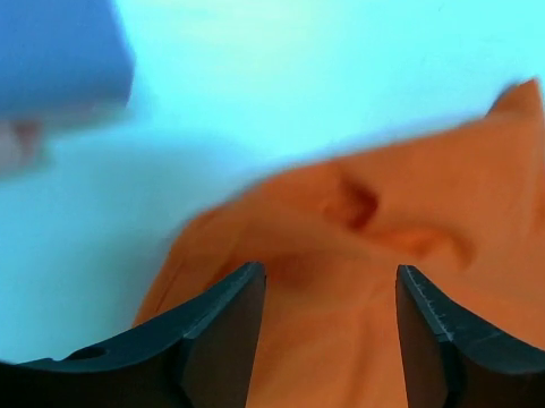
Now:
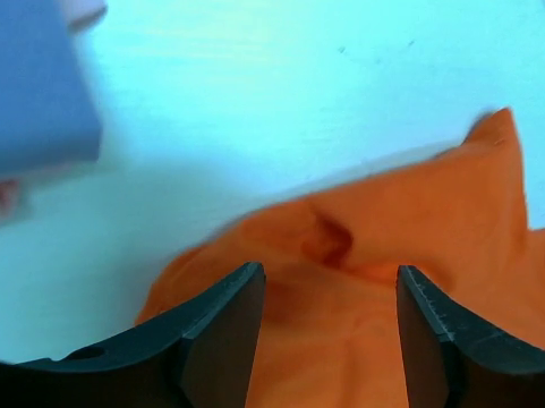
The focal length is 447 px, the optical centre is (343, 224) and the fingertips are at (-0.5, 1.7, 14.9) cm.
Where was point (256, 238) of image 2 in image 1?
[277, 202]
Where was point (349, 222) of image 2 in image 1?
[374, 186]
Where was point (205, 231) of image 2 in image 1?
[226, 191]
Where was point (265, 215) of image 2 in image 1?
[287, 178]
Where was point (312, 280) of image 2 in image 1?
[331, 246]
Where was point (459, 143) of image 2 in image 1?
[484, 112]
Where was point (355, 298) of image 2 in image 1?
[375, 266]
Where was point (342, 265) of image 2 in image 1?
[365, 230]
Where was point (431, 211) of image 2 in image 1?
[454, 180]
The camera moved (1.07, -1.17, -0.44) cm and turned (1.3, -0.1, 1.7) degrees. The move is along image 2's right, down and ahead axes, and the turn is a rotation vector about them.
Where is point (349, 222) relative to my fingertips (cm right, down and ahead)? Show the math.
In image 1: (374, 186)
Lens distortion: small
Corrected for the turn = (374, 186) rotated by (-1.3, 0.1, -1.7) degrees = (374, 195)
Parallax in y = 195 - 222 = -27 px
Pixels from centre = 195 - 224 = -29 px
Depth = (focal length × move down - pixels from centre × move ahead) / parallax = (447 × (-1.17) - (-29) × (-0.44)) / (-27) = (-522.99 - 12.76) / (-27) = -535.75 / (-27) = 19.8 cm
Right of the camera = (x - centre x) × depth / focal length = (349 - 343) × 19.8 / 447 = 0.3 cm
Down from the camera = (y - centre y) × depth / focal length = (222 - 224) × 19.8 / 447 = -0.1 cm
Offset = (right, down, depth) - fingertips = (0.3, -0.1, 19.8) - (-0.5, 1.7, 14.9) = (0.8, -1.8, 4.9) cm
Between the fingers? no
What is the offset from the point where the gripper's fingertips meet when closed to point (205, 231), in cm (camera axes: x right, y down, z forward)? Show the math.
In image 1: (226, 191)
Lens distortion: small
Corrected for the turn = (226, 191) rotated by (-1.3, 0.1, -1.7) degrees = (226, 205)
Parallax in y = 205 - 231 = -26 px
Pixels from centre = 205 - 224 = -19 px
Depth = (focal length × move down - pixels from centre × move ahead) / parallax = (447 × (-1.17) - (-19) × (-0.44)) / (-26) = (-522.99 - 8.36) / (-26) = -531.35 / (-26) = 20.4 cm
Right of the camera = (x - centre x) × depth / focal length = (205 - 343) × 20.4 / 447 = -6.3 cm
Down from the camera = (y - centre y) × depth / focal length = (231 - 224) × 20.4 / 447 = 0.3 cm
Offset = (right, down, depth) - fingertips = (-6.3, 0.3, 20.4) - (-0.5, 1.7, 14.9) = (-5.8, -1.4, 5.5) cm
Between the fingers? no
